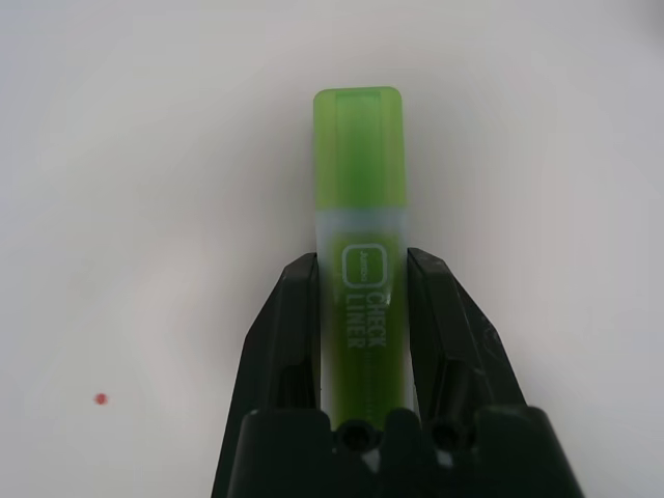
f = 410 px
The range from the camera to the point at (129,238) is 0.150 metres.
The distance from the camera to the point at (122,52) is 0.159 metres.
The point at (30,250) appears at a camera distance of 0.155 metres.
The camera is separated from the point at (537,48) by 0.137 metres.
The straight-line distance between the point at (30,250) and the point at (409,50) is 0.158 metres.
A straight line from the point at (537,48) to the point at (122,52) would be 0.152 metres long.
